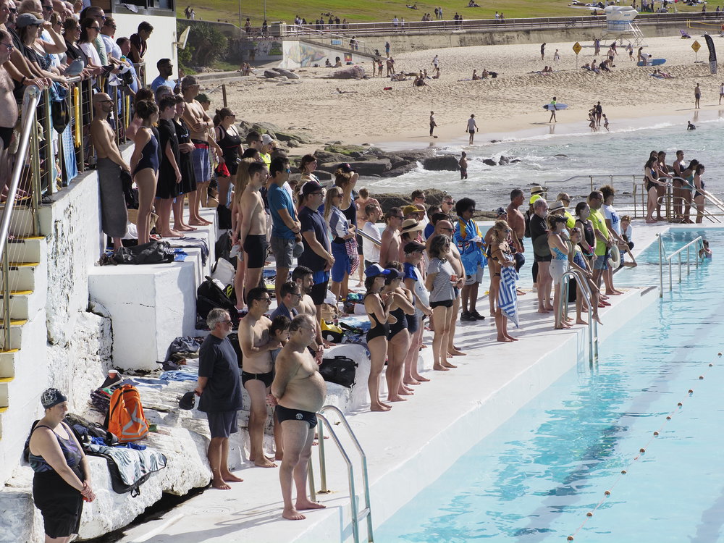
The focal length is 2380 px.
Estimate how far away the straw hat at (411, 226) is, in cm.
3360.0
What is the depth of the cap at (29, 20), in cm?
2250.0
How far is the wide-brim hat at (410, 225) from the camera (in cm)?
3360.0
